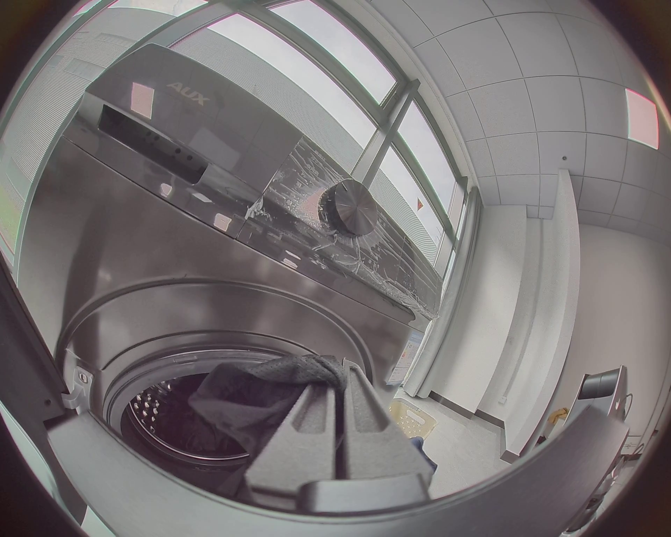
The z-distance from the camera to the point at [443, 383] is 68.0 in.
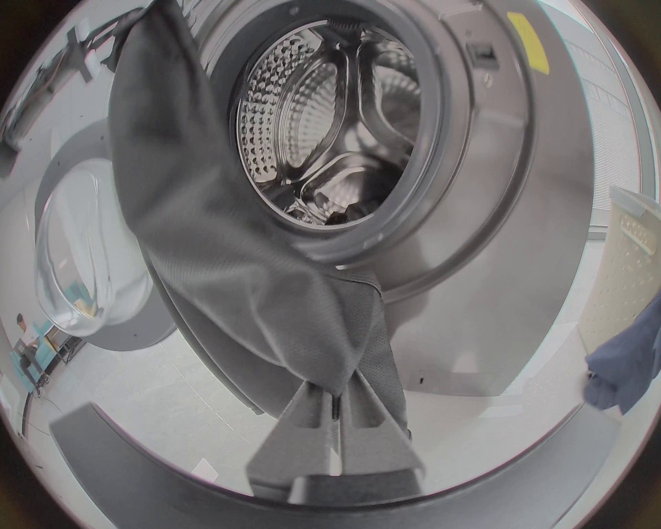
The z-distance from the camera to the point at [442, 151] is 4.2 in.
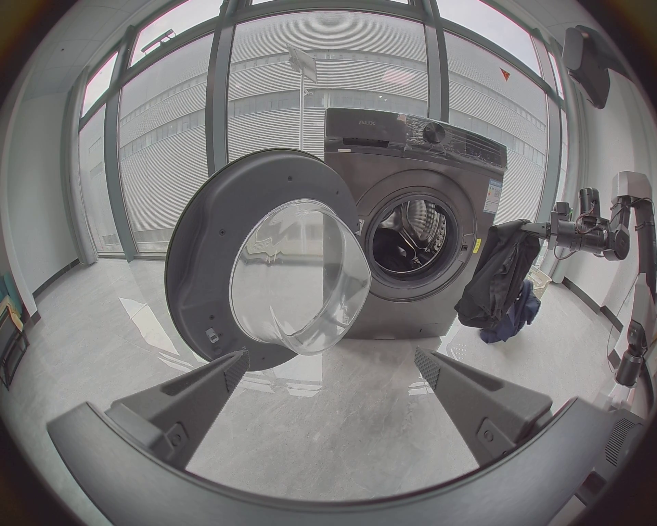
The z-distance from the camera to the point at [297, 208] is 11.5 in.
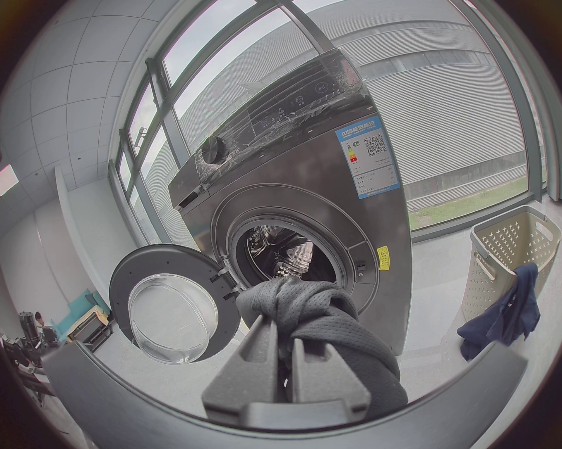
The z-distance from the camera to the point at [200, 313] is 14.5 in.
